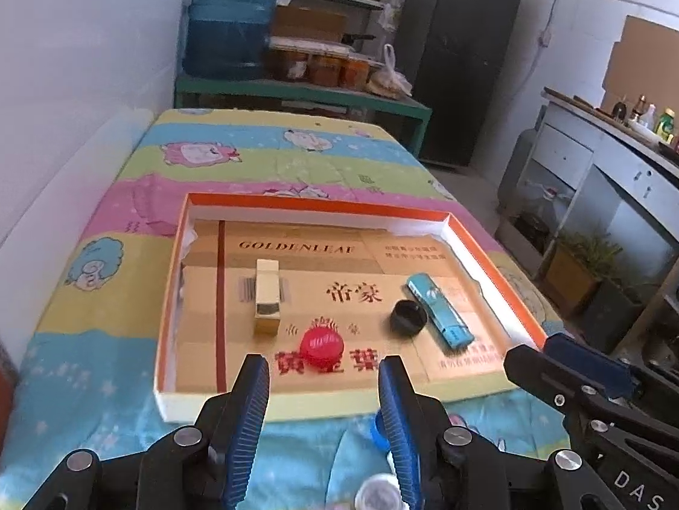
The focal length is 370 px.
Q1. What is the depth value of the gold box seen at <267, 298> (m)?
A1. 0.266

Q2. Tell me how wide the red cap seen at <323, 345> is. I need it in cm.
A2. 3.1

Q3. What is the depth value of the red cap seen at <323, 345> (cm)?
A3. 25.2

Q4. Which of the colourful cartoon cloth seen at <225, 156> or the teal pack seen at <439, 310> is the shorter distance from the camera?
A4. teal pack

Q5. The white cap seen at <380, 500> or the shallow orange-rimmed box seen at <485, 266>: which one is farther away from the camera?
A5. shallow orange-rimmed box

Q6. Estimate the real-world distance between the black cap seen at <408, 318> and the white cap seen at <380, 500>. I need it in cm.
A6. 15.4

